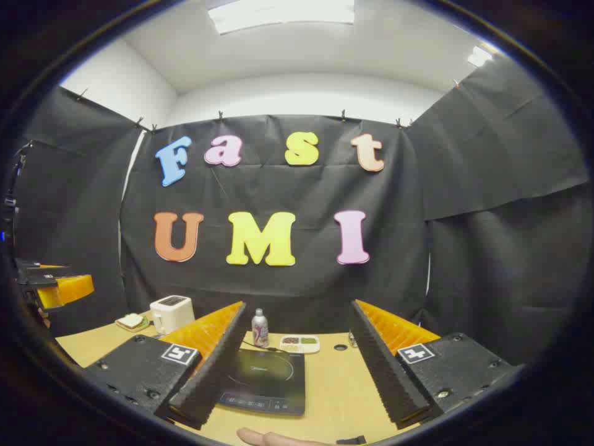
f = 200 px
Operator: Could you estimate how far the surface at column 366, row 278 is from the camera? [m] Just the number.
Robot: 0.940
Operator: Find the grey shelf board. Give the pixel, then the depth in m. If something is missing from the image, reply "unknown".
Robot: unknown
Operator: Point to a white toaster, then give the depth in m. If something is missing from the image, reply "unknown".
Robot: column 171, row 313, 0.608 m
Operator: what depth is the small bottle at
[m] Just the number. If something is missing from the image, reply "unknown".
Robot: 0.656
